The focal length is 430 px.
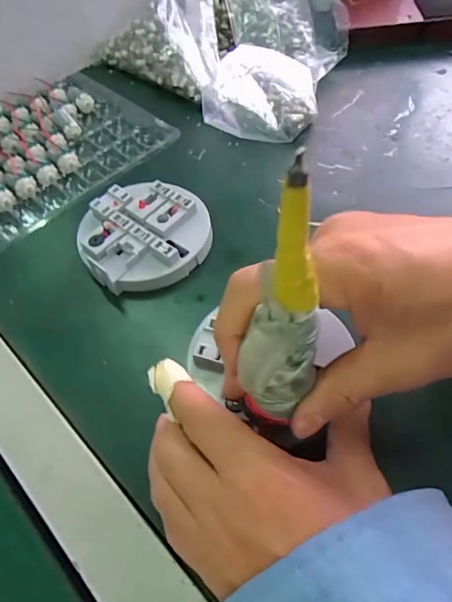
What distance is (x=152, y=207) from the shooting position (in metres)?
0.34

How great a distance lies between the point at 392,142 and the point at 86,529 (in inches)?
15.30

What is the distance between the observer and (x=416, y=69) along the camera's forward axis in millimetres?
459

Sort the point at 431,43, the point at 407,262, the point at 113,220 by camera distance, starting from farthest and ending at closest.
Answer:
the point at 431,43 > the point at 113,220 > the point at 407,262

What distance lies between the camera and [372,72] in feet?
1.51

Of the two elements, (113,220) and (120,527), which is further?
(113,220)

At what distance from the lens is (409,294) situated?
172 mm

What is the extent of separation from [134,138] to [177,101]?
7.6cm

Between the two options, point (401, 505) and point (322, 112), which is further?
point (322, 112)

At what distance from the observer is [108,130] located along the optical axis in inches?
17.01

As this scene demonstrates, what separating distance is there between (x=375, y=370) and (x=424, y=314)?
0.03 meters

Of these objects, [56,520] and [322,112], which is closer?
[56,520]

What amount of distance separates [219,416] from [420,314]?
10.1cm

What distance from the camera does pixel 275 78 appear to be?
0.40 m

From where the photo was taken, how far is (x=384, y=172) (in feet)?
1.23

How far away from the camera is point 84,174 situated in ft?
1.30

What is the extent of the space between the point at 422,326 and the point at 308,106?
30.3 centimetres

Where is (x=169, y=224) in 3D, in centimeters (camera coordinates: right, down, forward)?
(-4.3, -5.9, 33.1)

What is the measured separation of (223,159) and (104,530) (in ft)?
1.03

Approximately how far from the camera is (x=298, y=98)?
404 mm

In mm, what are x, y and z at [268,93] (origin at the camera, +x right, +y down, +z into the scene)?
(38, -189, 392)

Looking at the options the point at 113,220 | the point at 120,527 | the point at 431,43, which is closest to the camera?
the point at 120,527

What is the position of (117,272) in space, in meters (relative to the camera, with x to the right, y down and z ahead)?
(-0.079, -0.021, 0.312)
